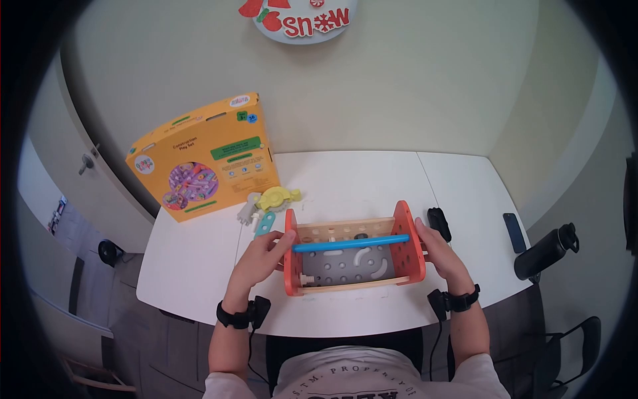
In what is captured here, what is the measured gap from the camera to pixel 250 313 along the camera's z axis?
12.99 inches

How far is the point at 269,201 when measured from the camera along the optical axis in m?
0.572

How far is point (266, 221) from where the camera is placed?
1.872ft

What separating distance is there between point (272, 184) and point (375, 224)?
1.043ft

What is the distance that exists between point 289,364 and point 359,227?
0.430m

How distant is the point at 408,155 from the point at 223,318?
76.0 cm

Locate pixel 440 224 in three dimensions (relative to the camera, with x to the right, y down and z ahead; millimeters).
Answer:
(329, 62, 540)

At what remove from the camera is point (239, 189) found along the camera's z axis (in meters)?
0.576

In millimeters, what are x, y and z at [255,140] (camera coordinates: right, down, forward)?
(-180, -155, 462)

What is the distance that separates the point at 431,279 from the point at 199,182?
0.676m

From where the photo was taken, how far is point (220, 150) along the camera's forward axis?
0.452 metres

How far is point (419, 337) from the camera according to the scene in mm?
535

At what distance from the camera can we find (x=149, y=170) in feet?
1.265

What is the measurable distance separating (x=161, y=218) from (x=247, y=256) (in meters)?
0.534

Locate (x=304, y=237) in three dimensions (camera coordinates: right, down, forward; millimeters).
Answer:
(-57, 80, 479)

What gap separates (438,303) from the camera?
33.6cm

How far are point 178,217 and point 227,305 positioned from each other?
441mm

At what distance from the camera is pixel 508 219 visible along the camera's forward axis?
55.8 centimetres
